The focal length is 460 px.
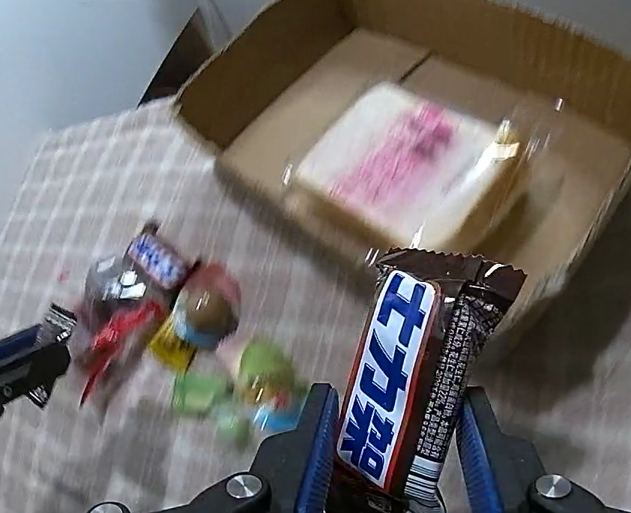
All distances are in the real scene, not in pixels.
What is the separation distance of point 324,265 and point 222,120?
0.138 meters

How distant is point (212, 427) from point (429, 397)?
0.175 metres

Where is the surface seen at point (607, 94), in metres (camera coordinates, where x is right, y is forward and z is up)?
(0.156, 0.206, 0.093)

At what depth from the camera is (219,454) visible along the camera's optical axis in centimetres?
23.4

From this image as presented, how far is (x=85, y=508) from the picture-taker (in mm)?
250

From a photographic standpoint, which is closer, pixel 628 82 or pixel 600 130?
pixel 628 82

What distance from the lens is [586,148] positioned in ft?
0.734

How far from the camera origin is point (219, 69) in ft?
0.976

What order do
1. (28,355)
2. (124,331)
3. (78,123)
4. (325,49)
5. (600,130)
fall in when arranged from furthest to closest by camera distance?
(78,123) > (325,49) > (124,331) > (600,130) > (28,355)

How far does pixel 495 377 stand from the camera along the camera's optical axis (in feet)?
0.657

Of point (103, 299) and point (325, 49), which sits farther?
point (325, 49)

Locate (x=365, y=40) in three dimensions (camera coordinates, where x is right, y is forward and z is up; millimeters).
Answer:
(33, 330, 168)

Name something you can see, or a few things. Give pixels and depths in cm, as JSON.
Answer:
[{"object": "brown chocolate bar", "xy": [412, 385], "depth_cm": 10.4}, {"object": "wrapped bread slice", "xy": [420, 167], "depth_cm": 21.6}]

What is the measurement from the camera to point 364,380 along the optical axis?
11.3cm

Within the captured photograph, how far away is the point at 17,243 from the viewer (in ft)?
1.358

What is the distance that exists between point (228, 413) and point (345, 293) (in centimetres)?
9.3

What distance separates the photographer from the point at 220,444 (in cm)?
23.7

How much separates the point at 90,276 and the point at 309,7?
0.247 m
